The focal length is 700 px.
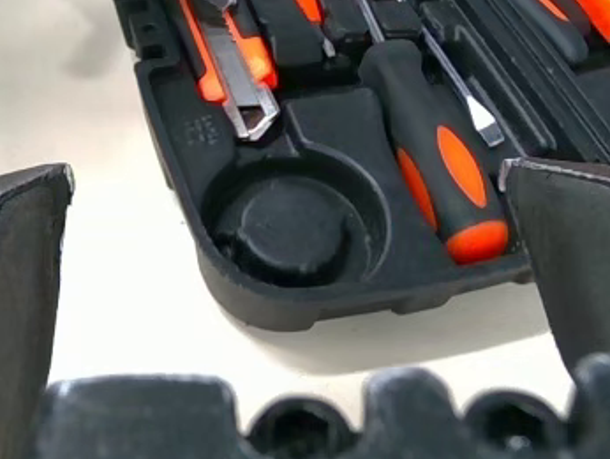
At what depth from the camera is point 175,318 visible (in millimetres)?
216

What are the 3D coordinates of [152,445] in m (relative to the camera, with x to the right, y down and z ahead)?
(-0.011, 0.015, 0.049)

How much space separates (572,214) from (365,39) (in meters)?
0.20

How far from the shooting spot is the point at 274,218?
0.719 feet

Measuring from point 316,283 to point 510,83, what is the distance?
0.11m

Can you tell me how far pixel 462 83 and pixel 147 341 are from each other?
148mm

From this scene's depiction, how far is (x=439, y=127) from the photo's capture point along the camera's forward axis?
0.784 feet

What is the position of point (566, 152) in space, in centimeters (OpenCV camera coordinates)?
(8.9, -2.7, 24.5)

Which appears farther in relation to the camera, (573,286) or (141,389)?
(573,286)

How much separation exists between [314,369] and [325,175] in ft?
0.20

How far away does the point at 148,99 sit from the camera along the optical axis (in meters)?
0.23

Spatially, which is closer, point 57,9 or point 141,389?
point 141,389

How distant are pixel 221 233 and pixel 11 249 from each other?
144mm

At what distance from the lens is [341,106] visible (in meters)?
0.24

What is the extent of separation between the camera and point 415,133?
9.33 inches

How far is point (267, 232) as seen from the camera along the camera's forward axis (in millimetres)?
216

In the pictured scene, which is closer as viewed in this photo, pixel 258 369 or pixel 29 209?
pixel 29 209

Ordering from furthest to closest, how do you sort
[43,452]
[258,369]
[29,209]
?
1. [258,369]
2. [29,209]
3. [43,452]

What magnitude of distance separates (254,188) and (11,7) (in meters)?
0.15

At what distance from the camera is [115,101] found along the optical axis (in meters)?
0.26

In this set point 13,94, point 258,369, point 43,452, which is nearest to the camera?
point 43,452

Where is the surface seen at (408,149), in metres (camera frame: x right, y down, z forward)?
(0.034, -0.027, 0.235)

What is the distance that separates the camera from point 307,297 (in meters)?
0.20
